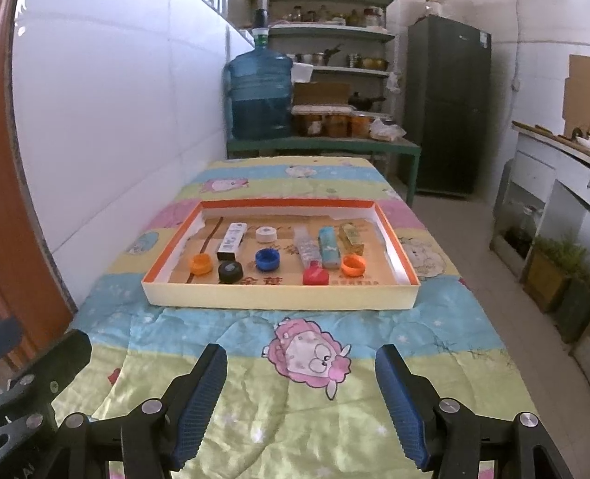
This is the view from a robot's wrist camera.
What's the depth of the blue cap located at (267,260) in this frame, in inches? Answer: About 14.0 in from the camera.
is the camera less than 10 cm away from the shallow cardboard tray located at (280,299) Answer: no
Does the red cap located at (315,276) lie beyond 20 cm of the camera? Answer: yes
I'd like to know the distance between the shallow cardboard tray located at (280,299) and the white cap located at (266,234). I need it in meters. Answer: Close to 0.134 m.
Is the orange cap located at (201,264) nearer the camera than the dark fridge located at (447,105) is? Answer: yes
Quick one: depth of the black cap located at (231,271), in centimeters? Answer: Maybe 32.6 cm.
